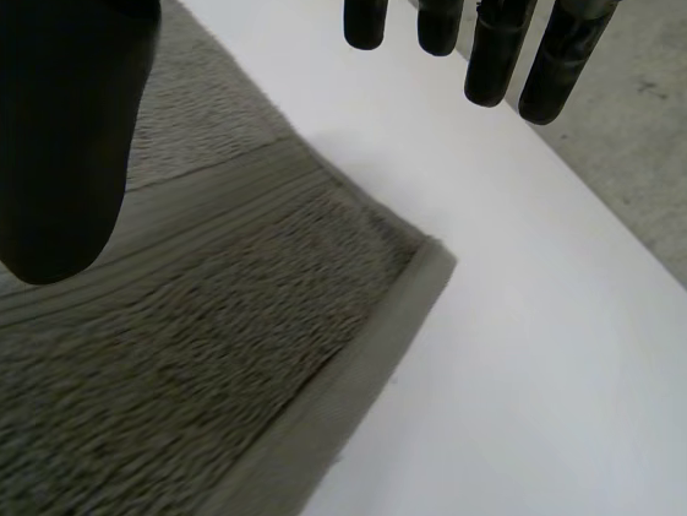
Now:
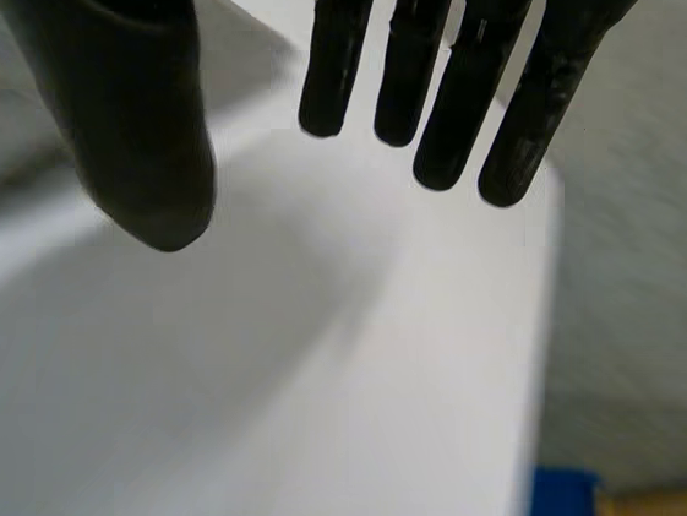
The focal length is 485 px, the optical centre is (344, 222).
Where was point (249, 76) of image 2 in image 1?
[389, 296]
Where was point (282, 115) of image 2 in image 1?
[431, 346]
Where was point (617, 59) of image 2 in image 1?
out of view
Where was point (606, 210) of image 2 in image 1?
out of view
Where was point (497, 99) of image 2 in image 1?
[627, 227]
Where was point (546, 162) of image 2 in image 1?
out of view
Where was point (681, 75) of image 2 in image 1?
out of view
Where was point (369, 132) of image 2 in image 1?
[522, 336]
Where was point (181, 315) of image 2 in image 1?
out of view
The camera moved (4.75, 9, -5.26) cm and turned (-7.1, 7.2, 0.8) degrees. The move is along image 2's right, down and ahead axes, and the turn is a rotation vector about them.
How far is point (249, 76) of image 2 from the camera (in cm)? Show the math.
Match in image 1: (389, 296)
Lens distortion: small
With the camera's turn undone = (389, 296) rotated by (7.1, -7.2, -0.8) degrees = (328, 235)
Parallax in y = 235 - 76 = 159 px
Pixels from centre = 235 - 222 = 13 px
Depth = (focal length * move down - pixels from centre * move ahead) / parallax = (485 * 9 - 13 * (-5.26)) / 159 = (4365 - (-68.38)) / 159 = 4433.38 / 159 = 27.9 cm
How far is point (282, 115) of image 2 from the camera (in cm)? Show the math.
Match in image 1: (431, 346)
Lens distortion: small
With the camera's turn undone = (431, 346) rotated by (7.1, -7.2, -0.8) degrees = (369, 282)
Parallax in y = 282 - 115 = 167 px
Pixels from centre = 282 - 222 = 60 px
Depth = (focal length * move down - pixels from centre * move ahead) / parallax = (485 * 9 - 60 * (-5.26)) / 167 = (4365 - (-315.6)) / 167 = 4680.6 / 167 = 28.0 cm
